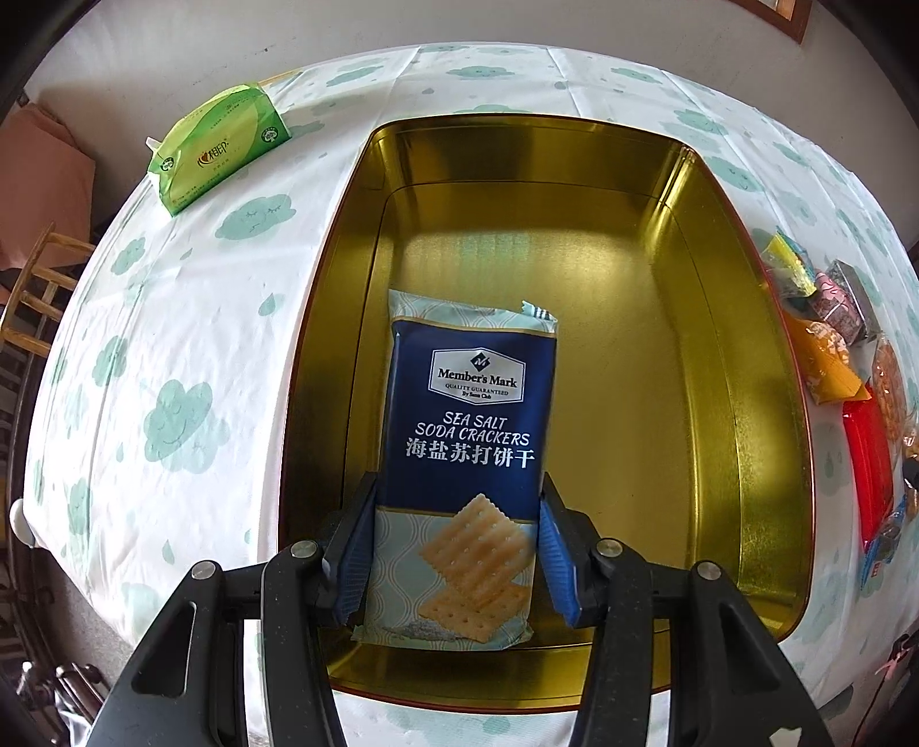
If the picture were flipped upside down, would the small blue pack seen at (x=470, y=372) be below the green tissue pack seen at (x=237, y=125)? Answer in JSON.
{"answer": "no"}
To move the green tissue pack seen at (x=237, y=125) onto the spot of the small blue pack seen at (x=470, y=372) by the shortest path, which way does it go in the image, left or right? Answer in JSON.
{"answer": "right"}
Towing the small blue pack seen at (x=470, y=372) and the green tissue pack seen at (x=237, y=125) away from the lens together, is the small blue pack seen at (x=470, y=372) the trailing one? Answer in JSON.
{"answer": "yes"}
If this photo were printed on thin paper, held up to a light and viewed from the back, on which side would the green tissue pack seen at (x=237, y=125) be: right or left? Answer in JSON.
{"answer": "right"}
